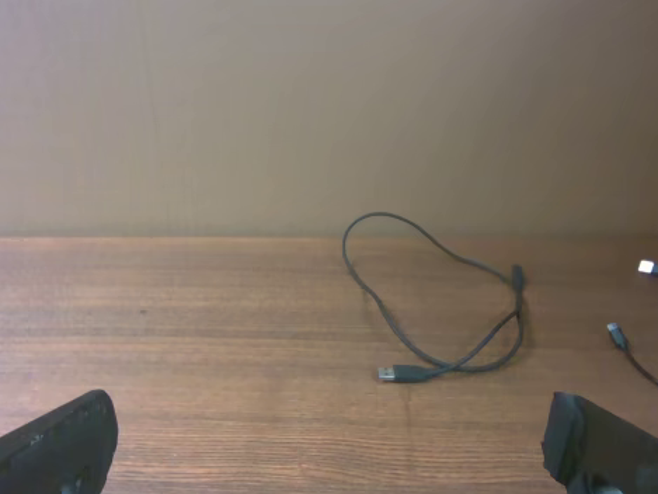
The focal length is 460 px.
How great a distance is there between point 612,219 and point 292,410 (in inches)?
21.20

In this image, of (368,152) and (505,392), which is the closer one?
(505,392)

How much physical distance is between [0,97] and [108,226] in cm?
20.2

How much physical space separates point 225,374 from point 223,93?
35.3 centimetres

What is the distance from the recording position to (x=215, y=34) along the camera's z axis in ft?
1.766

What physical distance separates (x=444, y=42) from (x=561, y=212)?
0.934 ft

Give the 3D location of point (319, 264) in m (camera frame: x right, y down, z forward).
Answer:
(-0.011, 0.021, 0.558)

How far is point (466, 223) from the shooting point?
636mm

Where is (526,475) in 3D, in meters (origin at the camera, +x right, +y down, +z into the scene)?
(0.129, 0.148, 0.290)

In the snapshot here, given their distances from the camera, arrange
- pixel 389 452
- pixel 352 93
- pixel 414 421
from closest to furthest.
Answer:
1. pixel 389 452
2. pixel 414 421
3. pixel 352 93

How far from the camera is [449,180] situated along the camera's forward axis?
61.0cm

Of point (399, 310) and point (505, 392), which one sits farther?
point (399, 310)

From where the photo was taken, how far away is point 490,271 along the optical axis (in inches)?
21.11

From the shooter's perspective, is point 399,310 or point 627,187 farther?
point 627,187

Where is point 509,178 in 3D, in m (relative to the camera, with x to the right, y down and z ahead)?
(0.245, -0.092, 0.608)

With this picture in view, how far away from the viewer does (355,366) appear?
0.388m

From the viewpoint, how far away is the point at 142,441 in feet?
1.047

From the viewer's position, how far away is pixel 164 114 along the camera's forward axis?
58.0 centimetres

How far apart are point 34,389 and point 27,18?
432 mm

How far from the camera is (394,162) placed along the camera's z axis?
1.972 ft

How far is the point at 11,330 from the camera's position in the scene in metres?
0.441

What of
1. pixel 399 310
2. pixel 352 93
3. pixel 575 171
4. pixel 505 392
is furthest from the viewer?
pixel 575 171

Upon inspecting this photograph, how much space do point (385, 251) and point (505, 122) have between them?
22.6cm
